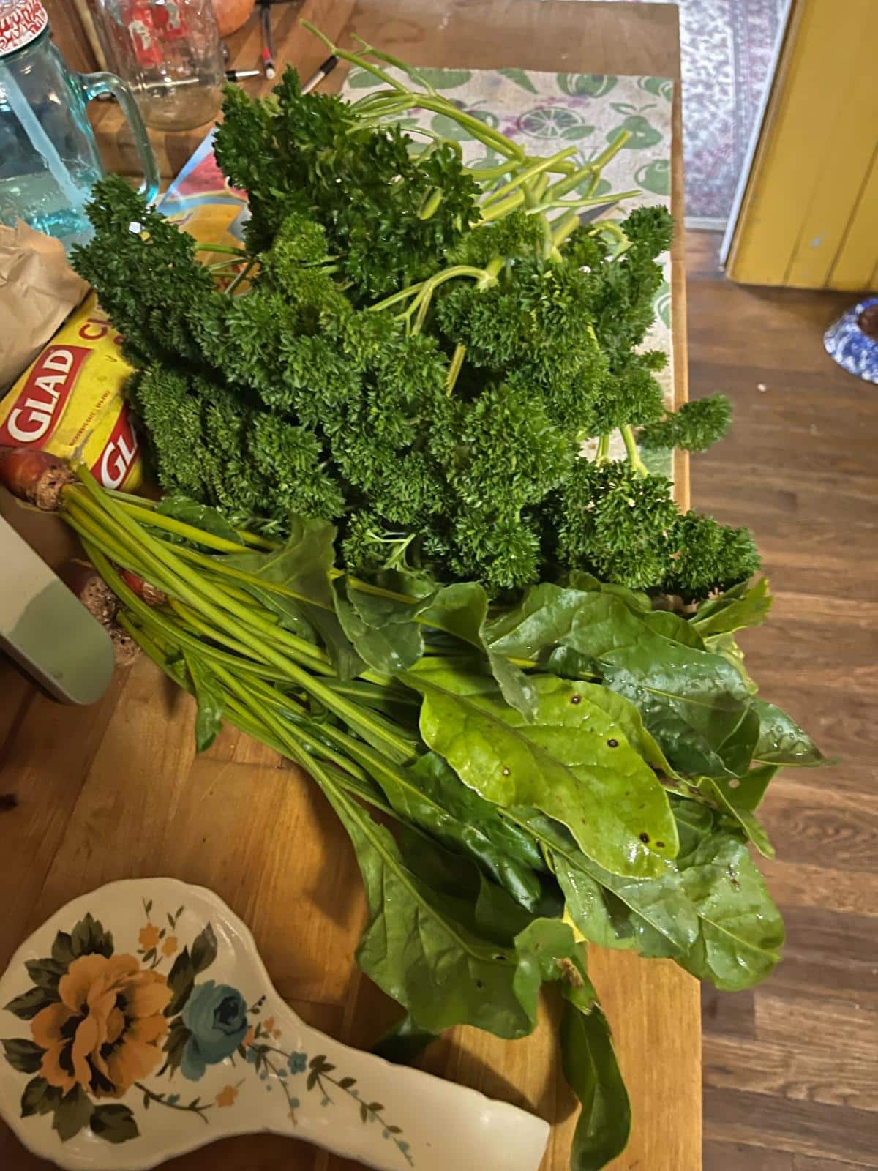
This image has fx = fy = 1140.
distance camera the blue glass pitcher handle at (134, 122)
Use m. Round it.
0.72 metres.
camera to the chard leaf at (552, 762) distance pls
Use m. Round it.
0.50 metres.
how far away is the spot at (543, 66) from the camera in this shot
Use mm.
978 millimetres.
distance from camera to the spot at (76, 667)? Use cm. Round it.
59 centimetres.
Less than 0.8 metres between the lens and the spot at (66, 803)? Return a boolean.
True
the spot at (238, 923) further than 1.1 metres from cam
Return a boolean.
False
